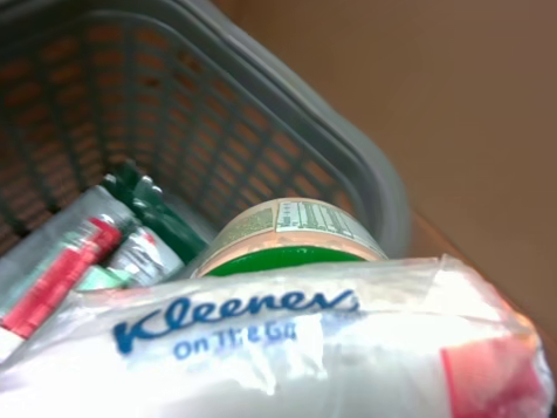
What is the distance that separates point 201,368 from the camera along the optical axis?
0.195 ft

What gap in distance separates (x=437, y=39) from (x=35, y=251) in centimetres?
50.3

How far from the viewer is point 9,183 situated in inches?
13.34

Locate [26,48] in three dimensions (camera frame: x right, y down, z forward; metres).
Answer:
(-0.165, -0.105, 0.260)

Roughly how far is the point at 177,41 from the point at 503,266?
58.4cm

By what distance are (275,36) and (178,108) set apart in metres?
0.319

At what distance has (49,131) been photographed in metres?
0.333

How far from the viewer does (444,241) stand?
2.078ft

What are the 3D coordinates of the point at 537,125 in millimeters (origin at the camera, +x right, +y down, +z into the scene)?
(314, -101, 435)

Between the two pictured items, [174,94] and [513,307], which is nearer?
[174,94]

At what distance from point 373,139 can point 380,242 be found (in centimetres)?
38.3

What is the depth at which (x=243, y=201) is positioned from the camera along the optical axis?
0.402 meters

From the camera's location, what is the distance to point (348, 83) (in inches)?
22.54

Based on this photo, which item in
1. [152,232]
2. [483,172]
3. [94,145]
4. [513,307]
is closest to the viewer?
[94,145]

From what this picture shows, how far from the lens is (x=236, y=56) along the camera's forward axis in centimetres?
28.6

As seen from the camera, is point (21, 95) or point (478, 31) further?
point (478, 31)

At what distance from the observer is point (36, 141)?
329 mm
